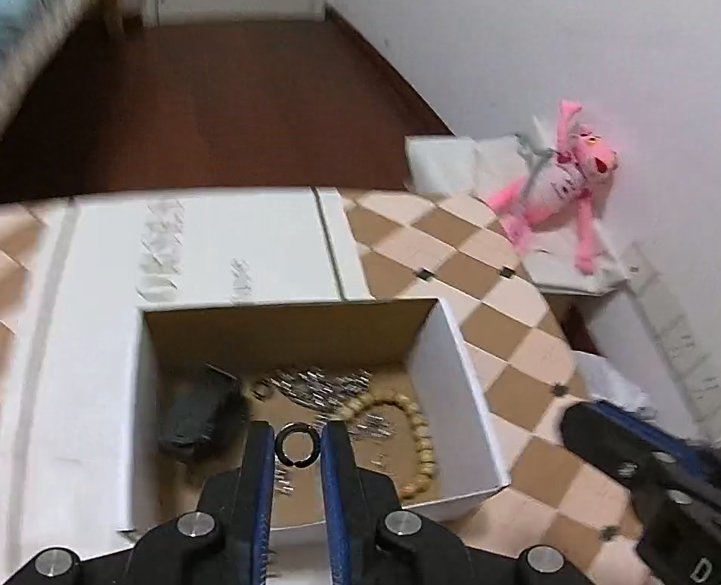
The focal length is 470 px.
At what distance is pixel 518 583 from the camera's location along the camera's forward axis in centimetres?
6.2

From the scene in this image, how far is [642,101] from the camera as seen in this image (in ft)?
2.288

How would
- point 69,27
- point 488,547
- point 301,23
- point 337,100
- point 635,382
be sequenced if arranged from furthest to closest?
point 301,23, point 337,100, point 69,27, point 635,382, point 488,547

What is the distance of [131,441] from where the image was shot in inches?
7.14

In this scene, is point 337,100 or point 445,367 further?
point 337,100

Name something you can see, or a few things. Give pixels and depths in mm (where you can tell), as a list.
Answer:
- open white box (472, 397): 241 mm
- checkered counter (533, 359): 357 mm
- bead bracelet (419, 433)
- small dark ring (298, 446)

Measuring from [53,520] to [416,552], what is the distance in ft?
0.800

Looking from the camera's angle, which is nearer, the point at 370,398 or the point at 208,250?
the point at 370,398

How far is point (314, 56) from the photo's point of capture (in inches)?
70.46

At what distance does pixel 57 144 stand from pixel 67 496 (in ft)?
4.248

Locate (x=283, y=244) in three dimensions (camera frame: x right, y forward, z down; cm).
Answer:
(-6.3, 38.2, -4.1)

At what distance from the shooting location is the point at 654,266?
2.437ft

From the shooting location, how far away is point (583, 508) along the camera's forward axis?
28.0 centimetres

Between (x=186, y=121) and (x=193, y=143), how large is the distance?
14.0 cm

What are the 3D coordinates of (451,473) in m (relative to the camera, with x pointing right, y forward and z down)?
(0.057, 0.261, 0.107)

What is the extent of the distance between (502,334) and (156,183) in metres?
1.000

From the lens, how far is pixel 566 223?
2.940ft

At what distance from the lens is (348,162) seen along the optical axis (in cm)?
129.0
